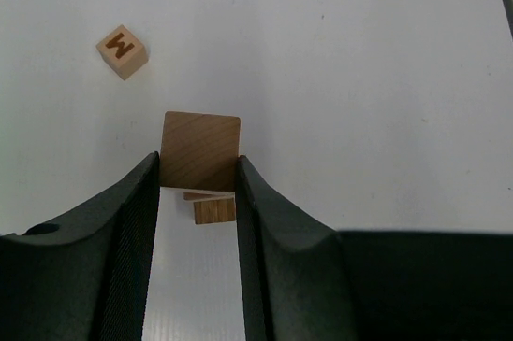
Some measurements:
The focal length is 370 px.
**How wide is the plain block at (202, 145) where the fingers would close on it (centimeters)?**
2.9 cm.

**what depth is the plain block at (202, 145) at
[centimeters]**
14.1 cm.

